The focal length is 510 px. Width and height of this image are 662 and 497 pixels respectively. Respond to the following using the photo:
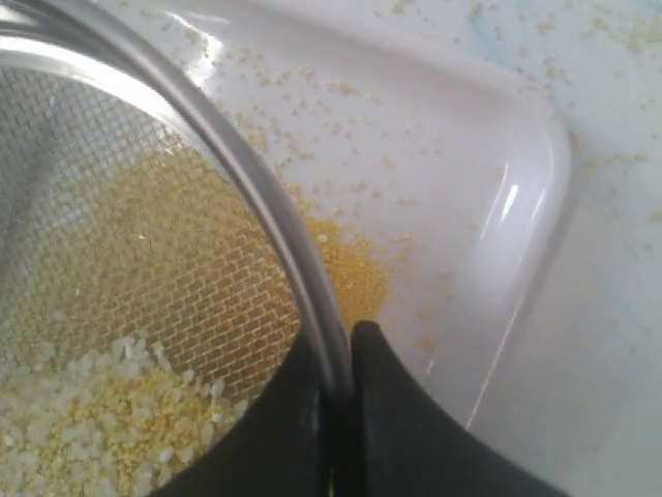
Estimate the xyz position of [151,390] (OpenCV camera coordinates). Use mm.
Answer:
(-52, 47, 149)

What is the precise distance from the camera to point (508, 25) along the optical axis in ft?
0.521

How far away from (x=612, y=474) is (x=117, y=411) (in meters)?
0.154

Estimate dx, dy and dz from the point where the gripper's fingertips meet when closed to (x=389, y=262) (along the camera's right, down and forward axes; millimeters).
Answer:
(18, -22, 47)

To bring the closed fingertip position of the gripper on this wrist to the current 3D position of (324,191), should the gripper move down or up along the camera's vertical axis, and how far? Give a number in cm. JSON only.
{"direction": "up", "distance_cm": 4.6}

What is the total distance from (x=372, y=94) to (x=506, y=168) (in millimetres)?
48

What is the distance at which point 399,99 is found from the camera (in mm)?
164

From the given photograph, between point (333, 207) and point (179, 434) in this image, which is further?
point (333, 207)

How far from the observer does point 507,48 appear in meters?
0.159

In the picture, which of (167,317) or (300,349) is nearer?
(300,349)

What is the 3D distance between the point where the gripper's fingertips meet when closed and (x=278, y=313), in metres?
0.031

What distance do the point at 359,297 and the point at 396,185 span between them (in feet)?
0.128

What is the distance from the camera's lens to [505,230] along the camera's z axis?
0.532 ft

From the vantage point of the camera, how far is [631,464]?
0.533 ft

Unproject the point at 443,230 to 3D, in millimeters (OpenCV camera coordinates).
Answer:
(37, 1, 165)

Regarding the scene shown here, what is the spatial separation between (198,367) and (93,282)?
4.1 centimetres

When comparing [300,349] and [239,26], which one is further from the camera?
[239,26]

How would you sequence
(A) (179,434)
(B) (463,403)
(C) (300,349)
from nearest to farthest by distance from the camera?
(C) (300,349)
(A) (179,434)
(B) (463,403)

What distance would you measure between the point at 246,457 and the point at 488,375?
11.6 cm

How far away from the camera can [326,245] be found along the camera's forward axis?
16.9cm

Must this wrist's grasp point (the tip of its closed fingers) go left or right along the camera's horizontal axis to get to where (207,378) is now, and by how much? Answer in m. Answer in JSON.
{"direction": "left", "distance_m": 0.037}

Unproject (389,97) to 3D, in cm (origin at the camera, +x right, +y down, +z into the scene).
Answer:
(1.9, -4.2, 16.5)

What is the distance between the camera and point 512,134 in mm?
160

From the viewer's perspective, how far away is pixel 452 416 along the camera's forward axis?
0.168 meters

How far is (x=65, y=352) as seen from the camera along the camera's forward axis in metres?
0.154

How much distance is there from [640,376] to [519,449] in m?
0.044

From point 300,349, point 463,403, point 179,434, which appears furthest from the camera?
point 463,403
